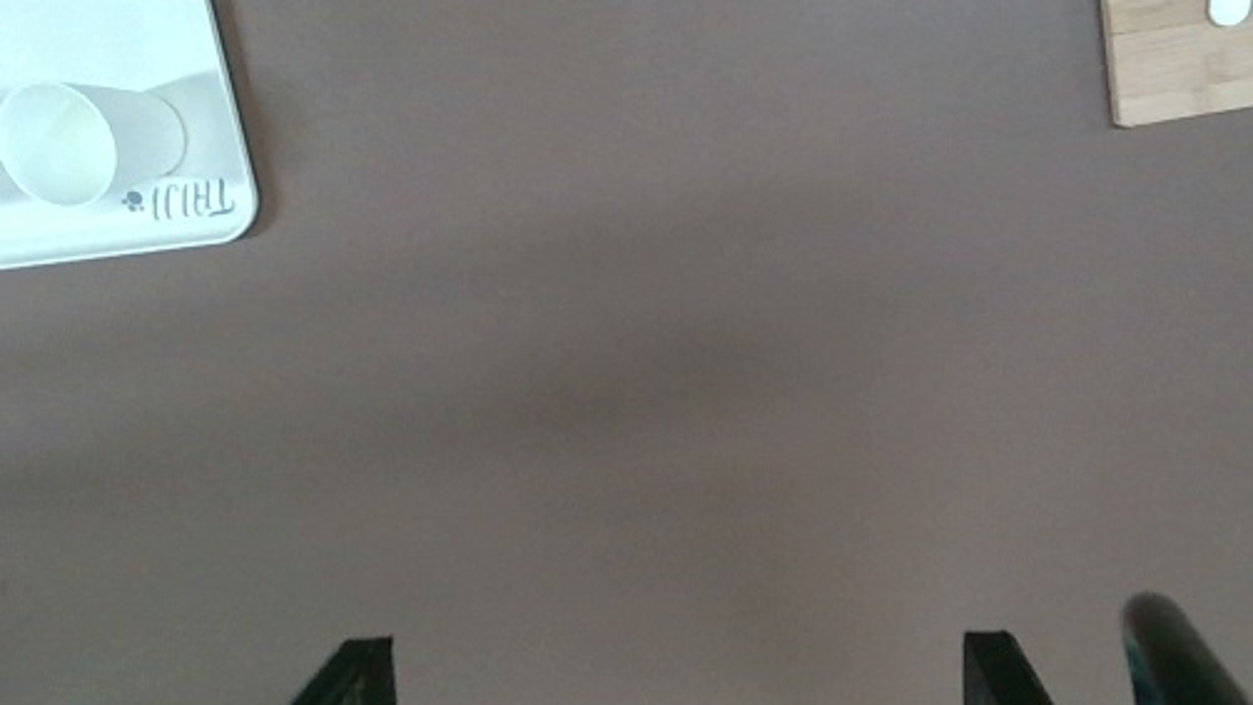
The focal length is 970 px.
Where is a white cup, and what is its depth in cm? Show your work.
Pixel: (75, 145)
Edges: (90, 88), (90, 203)
Size in the image = 203 − 88 = 115 px
Actual size ≈ 7.2 cm
Distance from the camera = focal length × actual size ÷ size in the image = 970 × 7.2 ÷ 115 = 60.7 cm
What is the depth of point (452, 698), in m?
0.750
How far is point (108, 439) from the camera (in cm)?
72.3
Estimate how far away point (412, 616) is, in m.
0.734
